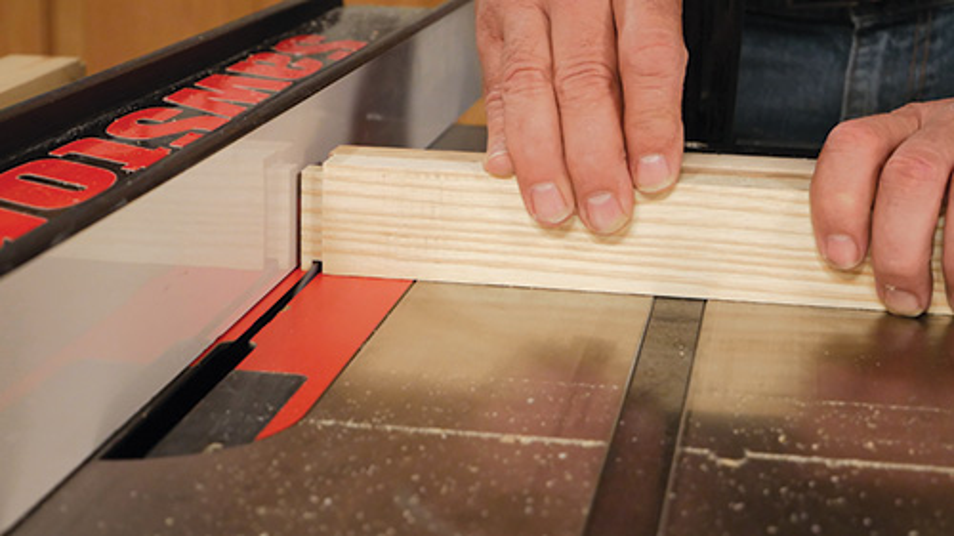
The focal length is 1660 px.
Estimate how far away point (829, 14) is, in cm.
78.2
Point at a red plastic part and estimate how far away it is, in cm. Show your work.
Pixel: (321, 336)
Opposite edges: (258, 437), (374, 279)
Span in pixels = sqrt((374 - 258)**2 + (437 - 279)**2) = 196 px
True span ~ 6.3 cm
Depth = focal length * true span / span in pixels = 1660 * 6.3 / 196 = 53.4 cm
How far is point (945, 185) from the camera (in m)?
0.530
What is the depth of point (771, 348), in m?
0.521
